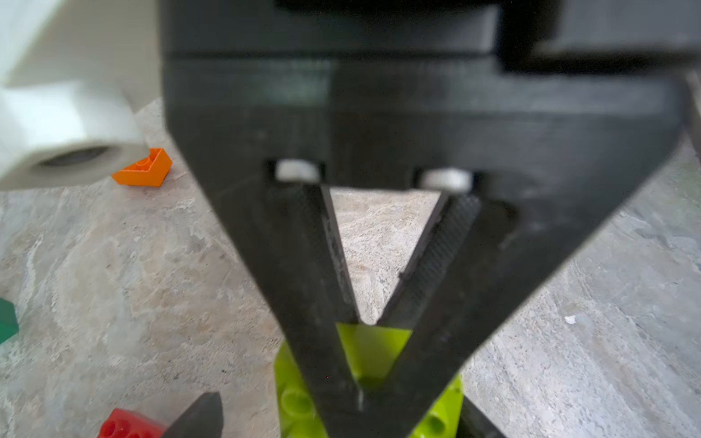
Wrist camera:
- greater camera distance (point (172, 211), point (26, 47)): point (172, 211)
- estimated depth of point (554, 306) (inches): 8.1
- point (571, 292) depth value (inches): 8.3
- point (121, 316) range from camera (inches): 8.5
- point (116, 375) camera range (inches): 7.6
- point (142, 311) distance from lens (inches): 8.6
